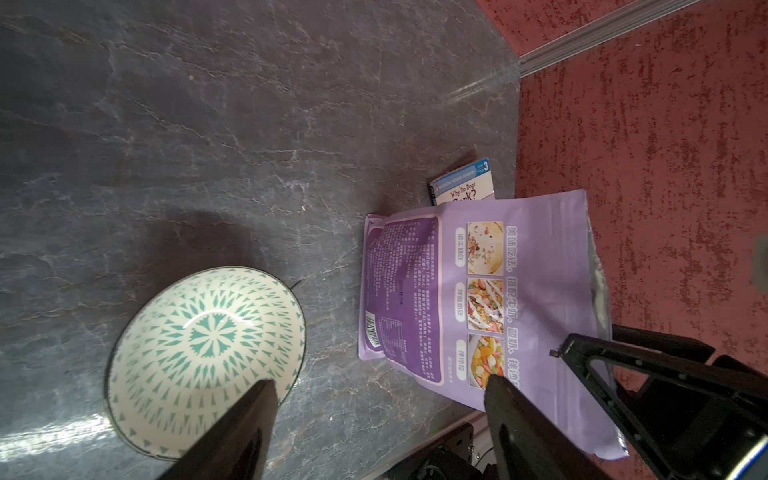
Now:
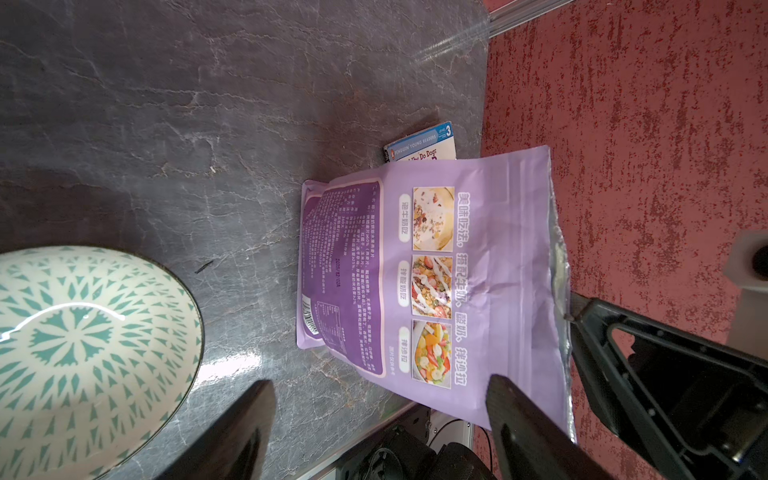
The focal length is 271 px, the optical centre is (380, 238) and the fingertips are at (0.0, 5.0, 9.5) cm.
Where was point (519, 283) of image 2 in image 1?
[564, 303]
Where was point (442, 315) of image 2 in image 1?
[495, 330]
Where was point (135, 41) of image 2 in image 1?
[260, 118]
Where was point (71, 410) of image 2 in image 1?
[211, 391]
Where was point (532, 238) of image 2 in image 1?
[573, 265]
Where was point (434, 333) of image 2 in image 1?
[488, 345]
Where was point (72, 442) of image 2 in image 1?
[215, 415]
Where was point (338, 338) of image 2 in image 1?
[400, 349]
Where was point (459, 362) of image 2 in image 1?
[512, 371]
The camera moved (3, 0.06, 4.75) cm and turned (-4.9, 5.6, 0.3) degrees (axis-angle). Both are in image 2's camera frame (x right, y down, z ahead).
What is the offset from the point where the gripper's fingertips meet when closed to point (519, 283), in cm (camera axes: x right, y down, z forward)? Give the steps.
In image 1: (564, 303)
Lens distortion: small
With the camera's turn undone = (564, 303) rotated by (4.9, -5.6, -0.3) degrees = (525, 275)
Shift in y = 275 − 283 = -8 px, too small to triangulate
Estimated depth ≈ 15.7 cm
Right of the camera ≈ 8.1 cm
Down from the camera ≈ 2.4 cm
Offset = (right, down, depth) − fingertips = (8.1, 2.4, 15.7) − (0.0, 5.0, 9.5) = (8.1, -2.6, 6.2) cm
Would the fingertips close on that exact spot? no
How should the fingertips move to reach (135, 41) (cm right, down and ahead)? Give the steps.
In image 1: (260, 118)
Lens distortion: small
With the camera's turn undone = (260, 118) rotated by (4.9, -5.6, -0.3) degrees = (220, 83)
Shift in x = 220 − 135 = 85 px
Pixels from centre = 220 − 380 = -160 px
Depth = (focal length × move right − pixels from centre × move ahead) / shift = (271 × 3 − (-160) × 4.75) / 85 = (813 − (-760)) / 85 = 1573 / 85 = 18.5 cm
Right of the camera ≈ -16.8 cm
Down from the camera ≈ -12.7 cm
Offset = (right, down, depth) − fingertips = (-16.8, -12.7, 18.5) − (0.0, 5.0, 9.5) = (-16.8, -17.7, 9.0) cm
Would the fingertips close on that exact spot? no
